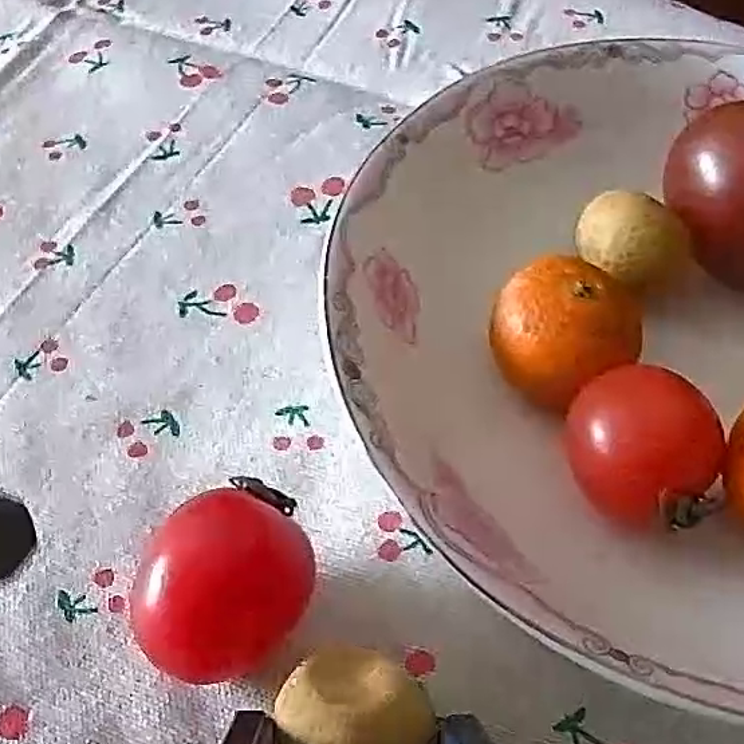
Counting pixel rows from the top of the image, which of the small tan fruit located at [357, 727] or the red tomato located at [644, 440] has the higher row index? the small tan fruit
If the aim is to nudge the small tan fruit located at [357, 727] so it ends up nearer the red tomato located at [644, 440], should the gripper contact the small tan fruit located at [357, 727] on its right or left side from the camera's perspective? left
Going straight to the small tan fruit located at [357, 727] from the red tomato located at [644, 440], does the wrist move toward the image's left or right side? left
